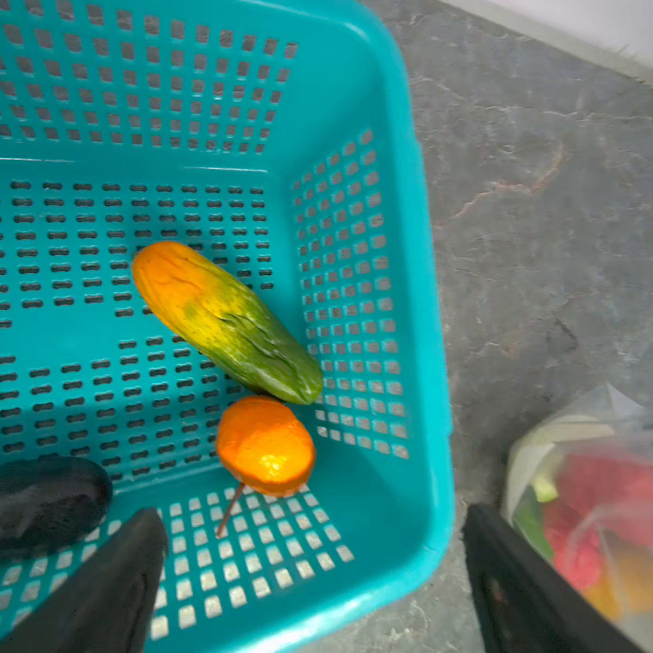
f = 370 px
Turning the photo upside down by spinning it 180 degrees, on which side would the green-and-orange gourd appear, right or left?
right

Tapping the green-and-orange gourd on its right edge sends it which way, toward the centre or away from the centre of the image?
away from the centre

